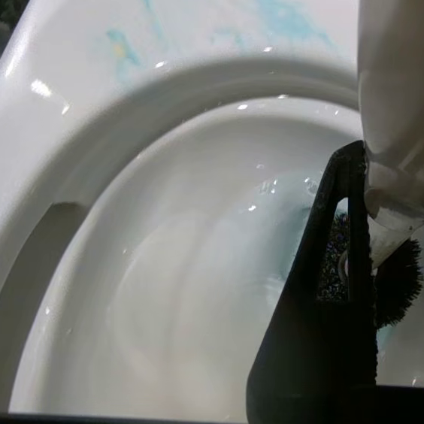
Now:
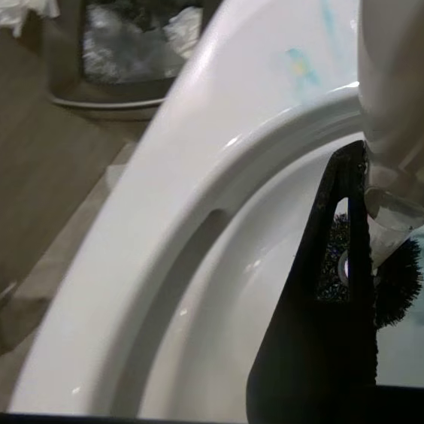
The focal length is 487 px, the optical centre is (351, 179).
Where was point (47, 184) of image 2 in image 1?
out of view
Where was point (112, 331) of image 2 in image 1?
out of view
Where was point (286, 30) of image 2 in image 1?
[104, 11]
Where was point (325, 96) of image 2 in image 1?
[147, 76]
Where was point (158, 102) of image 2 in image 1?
hidden
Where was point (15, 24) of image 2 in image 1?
out of view
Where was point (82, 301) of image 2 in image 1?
out of view
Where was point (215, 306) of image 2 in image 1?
[85, 301]
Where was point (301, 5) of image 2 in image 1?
out of view
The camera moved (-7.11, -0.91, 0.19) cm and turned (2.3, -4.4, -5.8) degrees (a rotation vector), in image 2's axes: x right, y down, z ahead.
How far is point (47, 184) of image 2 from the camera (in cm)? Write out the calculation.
Same point in image 1: out of view, so can't triangulate
Depth by eye: about 67.1 cm
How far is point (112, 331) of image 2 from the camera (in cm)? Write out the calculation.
Same point in image 1: out of view, so can't triangulate
Depth by eye: about 26.4 cm
